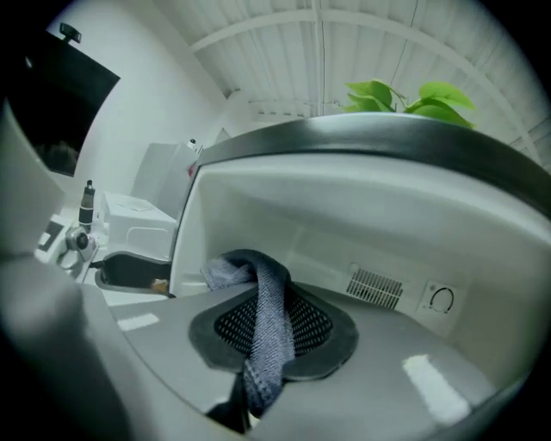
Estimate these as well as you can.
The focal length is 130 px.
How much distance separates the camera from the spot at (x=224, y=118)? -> 1.607 m
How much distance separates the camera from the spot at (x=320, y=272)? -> 0.224 m
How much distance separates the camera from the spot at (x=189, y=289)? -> 0.120 m
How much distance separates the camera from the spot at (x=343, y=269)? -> 0.204 m
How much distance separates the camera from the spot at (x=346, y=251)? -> 0.207 m
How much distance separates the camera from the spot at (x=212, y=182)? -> 0.110 m
